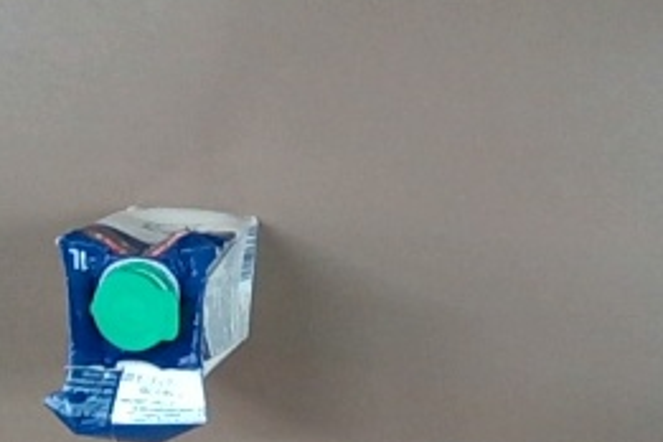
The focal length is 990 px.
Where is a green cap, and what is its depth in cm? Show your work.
Position in the image: (138, 293)
Opposite edges: (135, 260), (135, 351)
Span in pixels = 351 - 260 = 91 px
True span ~ 3.4 cm
Distance from the camera = focal length * true span / span in pixels = 990 * 3.4 / 91 = 37.0 cm
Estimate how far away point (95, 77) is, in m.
0.551
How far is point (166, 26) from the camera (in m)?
0.548
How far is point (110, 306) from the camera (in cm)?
36.3
